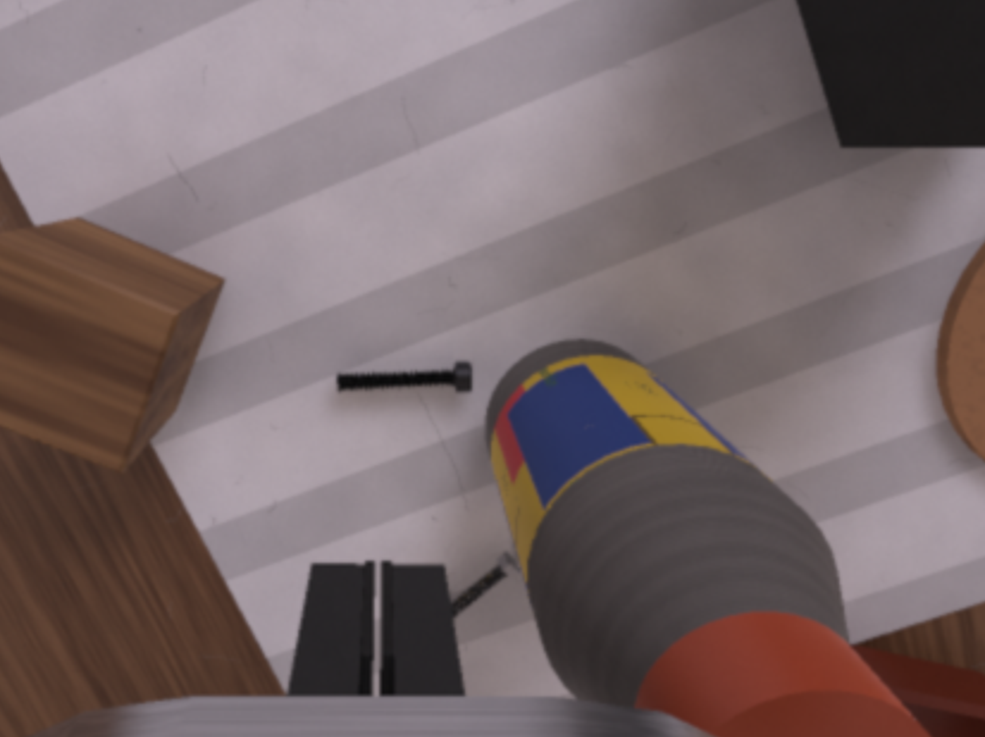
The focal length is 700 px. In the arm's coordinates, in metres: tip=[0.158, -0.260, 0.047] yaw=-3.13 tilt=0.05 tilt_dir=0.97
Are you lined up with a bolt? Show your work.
Bolt: at (406, 380)
Where the gripper would land: (387, 421)
Error right in the image ≈ 0.005 m
Error up in the image ≈ 0.013 m
Image right, in the arm's axes = (cos(yaw), sin(yaw)) = (cos(-3.13), sin(-3.13)) = (-1.000, -0.012)
Image up, in the arm's axes = (-sin(yaw), cos(yaw)) = (0.012, -1.000)
Move = error right * image right + error up * image up = 0.005 * (-1.000, -0.012) + 0.013 * (0.012, -1.000) = (-0.005, -0.013) m
Goal = tip + move = (0.158, -0.260) + (-0.005, -0.013) = (0.153, -0.273) m
Distance to move = sqrt((-0.005)^2 + (-0.013)^2) = 0.014 m
Lined up (within 0.02 m)? 0.014 < 0.02, so yes
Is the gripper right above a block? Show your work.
Block: at (82, 339)
Where the gripper would land: (387, 421)
Error right in the image ≈ -0.061 m
Error up in the image ≈ 0.031 m
Image right, in the arm's axes = (cos(yaw), sin(yaw)) = (cos(-3.13), sin(-3.13)) = (-1.000, -0.012)
Image up, in the arm's axes = (-sin(yaw), cos(yaw)) = (0.012, -1.000)
Move = error right * image right + error up * image up = -0.061 * (-1.000, -0.012) + 0.031 * (0.012, -1.000) = (0.061, -0.030) m
Goal = tip + move = (0.158, -0.260) + (0.061, -0.030) = (0.219, -0.290) m
Distance to move = sqrt(0.061^2 + (-0.030)^2) = 0.068 m
Lined up (within 0.02 m)? 0.068 >= 0.02, so no
